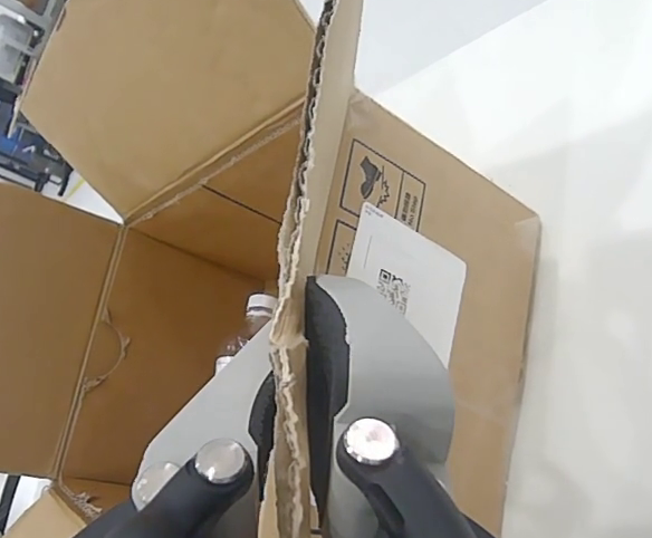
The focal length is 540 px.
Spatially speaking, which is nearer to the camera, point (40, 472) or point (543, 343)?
point (543, 343)

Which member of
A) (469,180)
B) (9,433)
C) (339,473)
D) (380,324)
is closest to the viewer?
(339,473)

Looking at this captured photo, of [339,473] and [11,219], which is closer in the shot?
[339,473]

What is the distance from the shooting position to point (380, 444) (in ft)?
0.271

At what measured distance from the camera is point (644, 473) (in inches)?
9.31

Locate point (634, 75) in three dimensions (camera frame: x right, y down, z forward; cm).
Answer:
(17.4, -11.0, 31.3)

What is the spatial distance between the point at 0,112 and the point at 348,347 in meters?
5.367

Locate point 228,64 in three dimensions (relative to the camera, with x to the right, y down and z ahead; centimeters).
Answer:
(-5.0, -10.2, 27.3)

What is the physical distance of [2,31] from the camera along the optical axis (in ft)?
13.715

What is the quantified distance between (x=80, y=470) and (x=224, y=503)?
45.8 cm

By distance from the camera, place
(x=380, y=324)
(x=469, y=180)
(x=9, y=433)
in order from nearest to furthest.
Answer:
1. (x=380, y=324)
2. (x=469, y=180)
3. (x=9, y=433)

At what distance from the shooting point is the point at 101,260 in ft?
1.645

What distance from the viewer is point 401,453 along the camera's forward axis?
0.083 meters

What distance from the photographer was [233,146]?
314mm

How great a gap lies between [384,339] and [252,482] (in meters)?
0.036

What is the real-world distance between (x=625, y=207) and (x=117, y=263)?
1.387 ft

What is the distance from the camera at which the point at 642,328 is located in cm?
26.2

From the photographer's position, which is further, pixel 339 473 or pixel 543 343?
pixel 543 343

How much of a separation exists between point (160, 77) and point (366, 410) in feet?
0.871

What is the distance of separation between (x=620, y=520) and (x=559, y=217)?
0.168 metres

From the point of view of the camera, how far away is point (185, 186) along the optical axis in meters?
0.370

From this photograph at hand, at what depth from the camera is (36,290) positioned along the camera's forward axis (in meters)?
0.465

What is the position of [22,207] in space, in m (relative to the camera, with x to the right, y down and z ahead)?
(-0.274, -0.056, 0.472)
